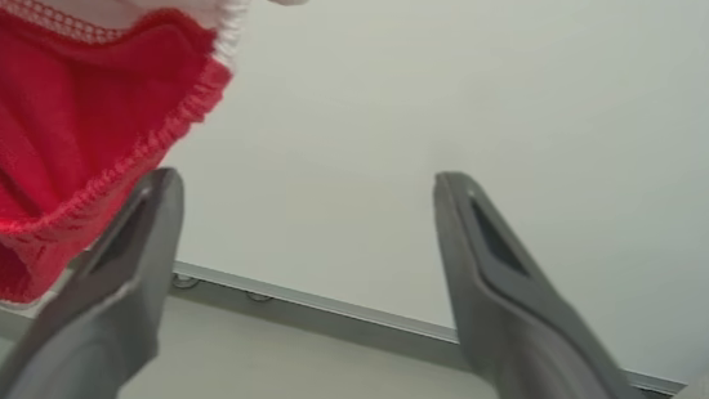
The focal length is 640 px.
Looking through the camera, point x=334, y=218 is about 72.4 cm away.
Looking through the camera, point x=9, y=319 is about 77.0 cm away.
Looking through the camera, point x=281, y=39 is about 62.5 cm away.
Looking through the camera, point x=364, y=99 is about 64.3 cm away.
Looking through the camera, point x=1, y=52 is about 12.9 cm away.
Looking through the camera, point x=263, y=129 is about 68.3 cm away.
Along the camera's viewing axis, point x=589, y=287 is 70.2 cm out.
